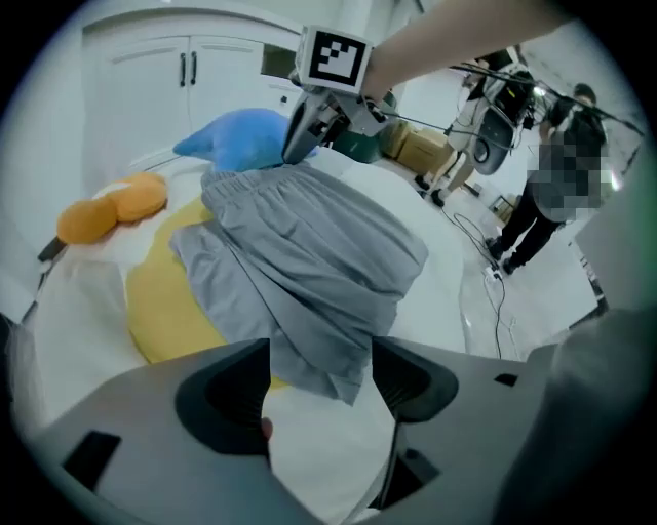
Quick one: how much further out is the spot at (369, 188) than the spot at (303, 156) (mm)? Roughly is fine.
Approx. 146 mm.
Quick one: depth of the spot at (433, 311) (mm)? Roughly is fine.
Approx. 189 mm.
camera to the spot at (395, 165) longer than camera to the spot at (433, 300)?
Yes.
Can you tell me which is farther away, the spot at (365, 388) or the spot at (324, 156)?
The spot at (324, 156).
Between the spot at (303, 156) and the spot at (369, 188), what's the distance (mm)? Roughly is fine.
Approx. 202 mm.
